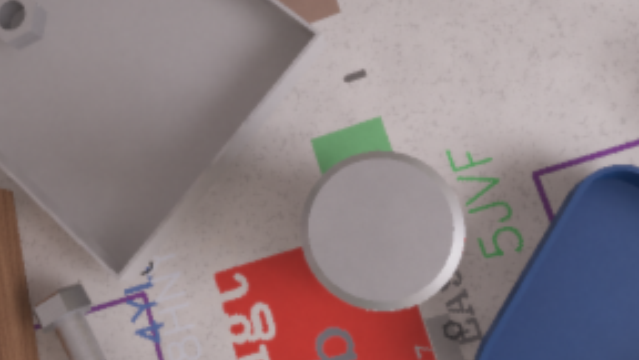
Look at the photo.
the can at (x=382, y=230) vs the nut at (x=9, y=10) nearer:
can
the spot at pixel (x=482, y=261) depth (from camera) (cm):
43.4
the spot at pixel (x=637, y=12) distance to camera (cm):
44.0
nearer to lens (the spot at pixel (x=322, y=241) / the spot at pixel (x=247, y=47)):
spot at pixel (x=322, y=241)
